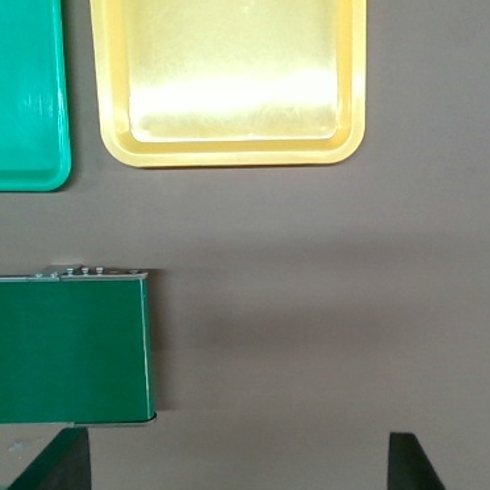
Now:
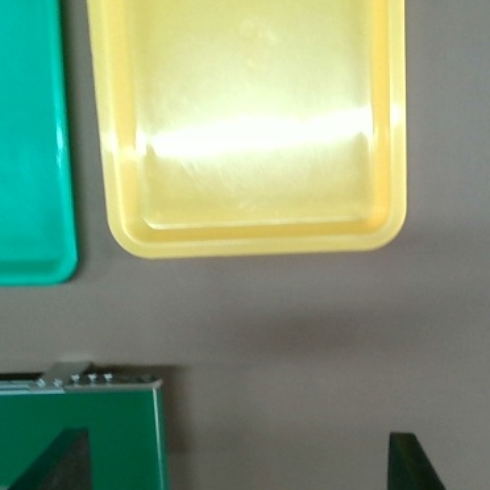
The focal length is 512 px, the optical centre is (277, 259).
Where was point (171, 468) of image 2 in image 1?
[153, 362]
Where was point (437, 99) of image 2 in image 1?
[394, 34]
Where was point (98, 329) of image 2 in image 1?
[88, 235]
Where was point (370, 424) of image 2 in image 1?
[330, 323]
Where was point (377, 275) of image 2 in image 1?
[338, 190]
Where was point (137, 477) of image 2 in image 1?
[125, 359]
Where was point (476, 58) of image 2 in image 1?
out of view
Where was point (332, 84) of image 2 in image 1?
[303, 17]
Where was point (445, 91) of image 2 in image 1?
[401, 27]
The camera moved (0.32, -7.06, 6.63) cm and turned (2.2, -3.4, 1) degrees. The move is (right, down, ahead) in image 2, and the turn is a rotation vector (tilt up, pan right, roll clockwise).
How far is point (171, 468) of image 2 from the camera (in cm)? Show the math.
Match in image 1: (153, 362)
Lens distortion: small
Without the rotation = (153, 362) rotated by (-2.2, 3.4, -1) degrees = (186, 383)
Parallax in y = 383 − 468 = -85 px
Pixels from centre = 383 − 259 = 124 px
Depth = (focal length × move down − pixels from centre × move ahead) / parallax = (512 × (-7.06) − 124 × 6.63) / (-85) = (-3614.72 − 822.12) / (-85) = -4436.84 / (-85) = 52.2 cm
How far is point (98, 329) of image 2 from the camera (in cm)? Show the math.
Match in image 1: (88, 235)
Lens distortion: small
Without the rotation = (88, 235) rotated by (-2.2, 3.4, -1) degrees = (122, 258)
Parallax in y = 258 − 329 = -71 px
Pixels from centre = 258 − 259 = -1 px
Depth = (focal length × move down − pixels from centre × move ahead) / parallax = (512 × (-7.06) − (-1) × 6.63) / (-71) = (-3614.72 − (-6.63)) / (-71) = -3608.09 / (-71) = 50.8 cm
